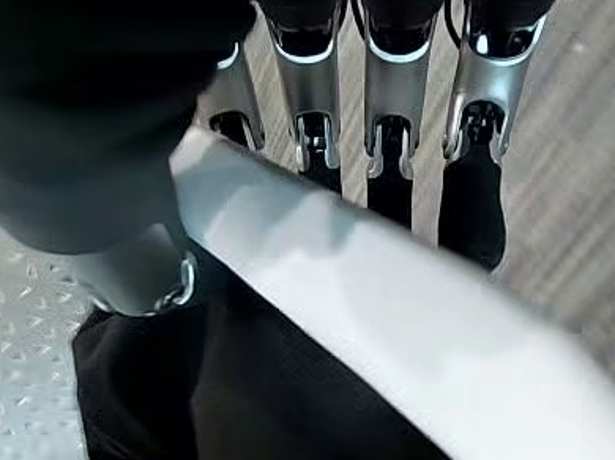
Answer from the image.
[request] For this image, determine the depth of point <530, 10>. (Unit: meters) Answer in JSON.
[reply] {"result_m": 0.095}
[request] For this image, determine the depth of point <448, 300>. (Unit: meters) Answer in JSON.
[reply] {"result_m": 0.066}
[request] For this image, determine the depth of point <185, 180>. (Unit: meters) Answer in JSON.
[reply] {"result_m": 0.099}
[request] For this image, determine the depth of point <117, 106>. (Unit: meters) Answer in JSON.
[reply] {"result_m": 0.055}
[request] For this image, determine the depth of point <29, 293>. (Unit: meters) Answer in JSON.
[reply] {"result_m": 0.206}
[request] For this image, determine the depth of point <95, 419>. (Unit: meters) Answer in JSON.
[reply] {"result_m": 0.138}
